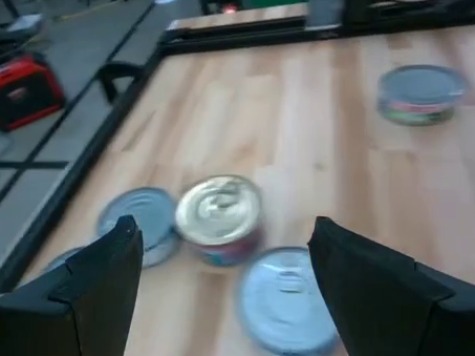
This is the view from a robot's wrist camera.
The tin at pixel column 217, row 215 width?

About 80 millimeters

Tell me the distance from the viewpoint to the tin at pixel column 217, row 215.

About 324 millimeters

